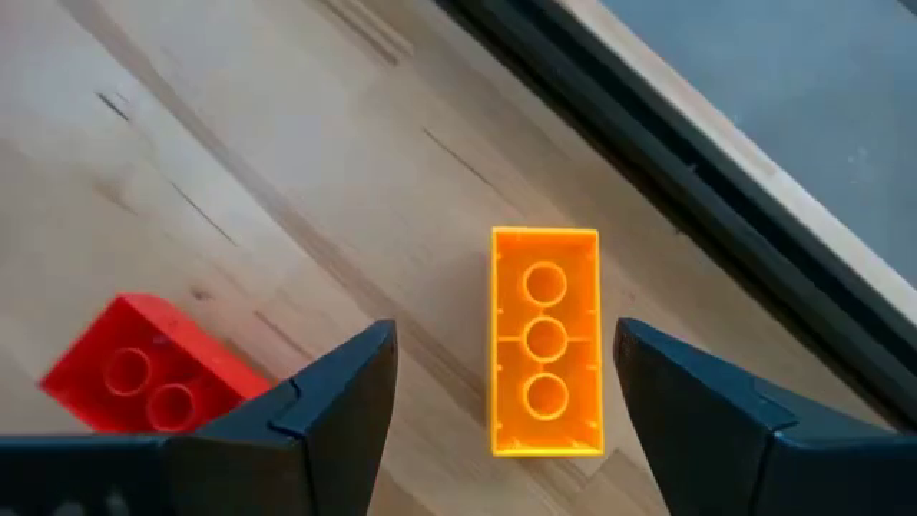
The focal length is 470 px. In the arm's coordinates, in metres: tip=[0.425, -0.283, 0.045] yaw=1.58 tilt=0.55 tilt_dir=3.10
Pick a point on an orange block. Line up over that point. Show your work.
Orange block: pixel (546, 314)
Spot straight below the gripper: (501, 341)
Gap right in the image ≈ 0.013 m
Gap up in the image ≈ 0.008 m
Image right, in the arm's axes = (cos(yaw), sin(yaw)) = (cos(1.58), sin(1.58)) = (-0.009, 1.000)
Image up, in the arm's axes = (-sin(yaw), cos(yaw)) = (-1.000, -0.009)
Move = gap right * image right + gap up * image up = 0.013 * (-0.009, 1.000) + 0.008 * (-1.000, -0.009) = (-0.008, 0.013) m
New position = tip + move = (0.425, -0.283) + (-0.008, 0.013) = (0.417, -0.270) m
Length of the move = sqrt((-0.008)^2 + 0.013^2) = 0.015 m
Already lined up (within 0.02 m)? 0.015 < 0.02, so yes
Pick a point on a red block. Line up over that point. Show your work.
Red block: pixel (145, 377)
Spot straight below the gripper: (501, 341)
Gap right in the image ≈ -0.099 m
Gap up in the image ≈ -0.010 m
Image right, in the arm's axes = (cos(yaw), sin(yaw)) = (cos(1.58), sin(1.58)) = (-0.009, 1.000)
Image up, in the arm's axes = (-sin(yaw), cos(yaw)) = (-1.000, -0.009)
Move = gap right * image right + gap up * image up = -0.099 * (-0.009, 1.000) + (-0.010) * (-1.000, -0.009) = (0.011, -0.099) m
New position = tip + move = (0.425, -0.283) + (0.011, -0.099) = (0.436, -0.382) m
Length of the move = sqrt(0.011^2 + (-0.099)^2) = 0.100 m
Already lined up (within 0.02 m)? 0.100 >= 0.02, so no
